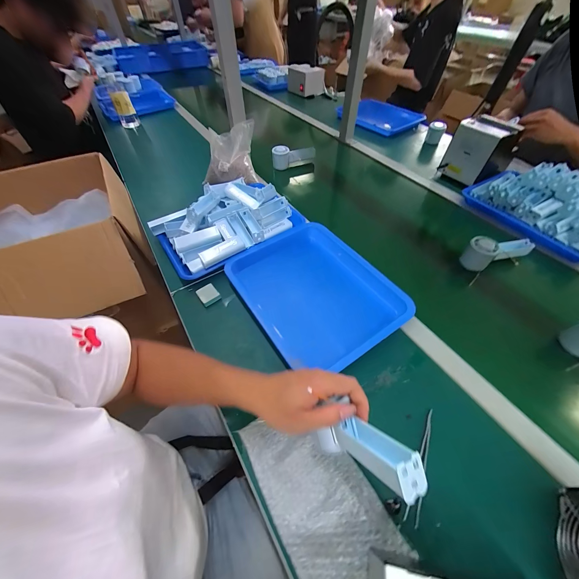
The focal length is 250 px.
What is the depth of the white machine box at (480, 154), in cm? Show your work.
Opposite edges: (496, 118), (464, 185)
Physical size ≈ 22.3 cm
Size in pixels = √((496 − 464)² + (185 − 118)²) = 74 px
Depth = focal length × physical size ÷ size in pixels = 250 × 22.3 ÷ 74 = 75.3 cm
